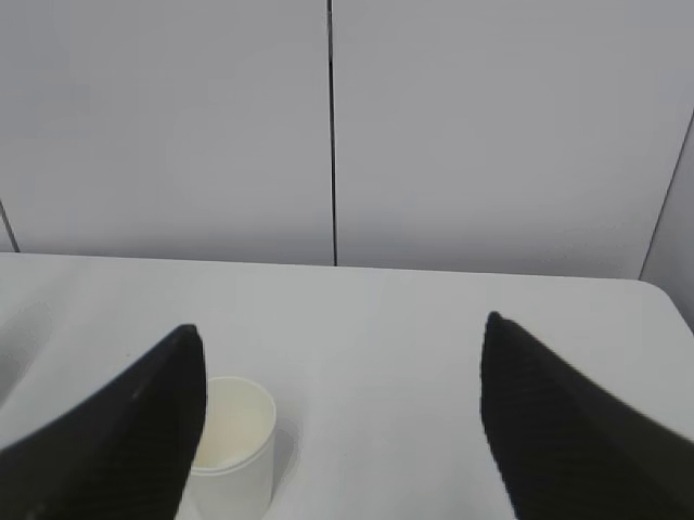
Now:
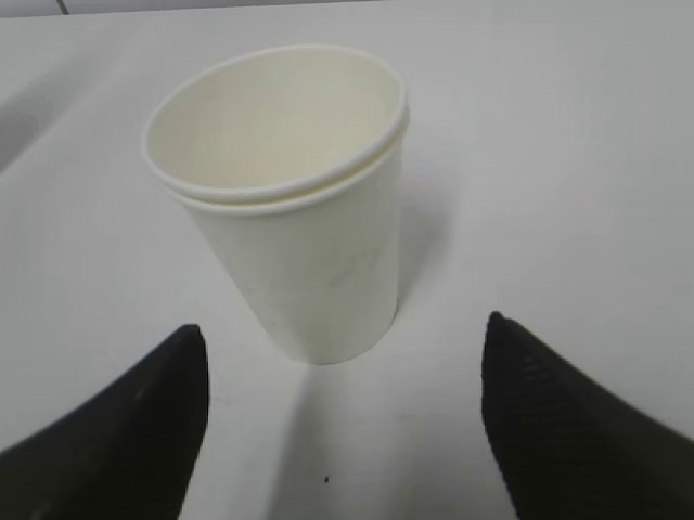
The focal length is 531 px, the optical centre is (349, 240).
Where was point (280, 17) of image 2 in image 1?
[197, 270]
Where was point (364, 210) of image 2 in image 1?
[262, 464]
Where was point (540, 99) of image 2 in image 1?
[354, 354]
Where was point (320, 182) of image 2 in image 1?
[245, 460]
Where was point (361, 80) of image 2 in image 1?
[260, 396]
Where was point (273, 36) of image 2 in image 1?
[193, 287]
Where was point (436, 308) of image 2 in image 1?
[294, 496]
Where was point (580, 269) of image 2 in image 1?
[364, 469]
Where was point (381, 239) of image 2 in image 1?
[268, 472]
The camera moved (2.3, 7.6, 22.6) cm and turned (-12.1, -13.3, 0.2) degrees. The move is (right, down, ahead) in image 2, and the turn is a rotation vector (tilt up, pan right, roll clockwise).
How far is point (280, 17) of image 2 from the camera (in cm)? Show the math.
In image 1: (197, 270)
Lens distortion: small
Corrected for the turn = (197, 270) rotated by (12.1, 13.3, -0.2) degrees = (324, 158)
Parallax in y = 158 − 17 = 141 px
Pixels from centre = 158 − 240 = -82 px
Depth = (focal length × move down − pixels from centre × move ahead) / parallax = (531 × 7.6 − (-82) × 22.6) / 141 = (4035.6 − (-1853.2)) / 141 = 5888.8 / 141 = 41.8 cm
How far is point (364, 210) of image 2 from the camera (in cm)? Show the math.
In image 1: (262, 464)
Lens distortion: small
Corrected for the turn = (262, 464) rotated by (12.1, 13.3, -0.2) degrees = (389, 339)
Parallax in y = 339 − 210 = 129 px
Pixels from centre = 339 − 240 = 99 px
Depth = (focal length × move down − pixels from centre × move ahead) / parallax = (531 × 7.6 − 99 × 22.6) / 129 = (4035.6 − 2237.4) / 129 = 1798.2 / 129 = 13.9 cm
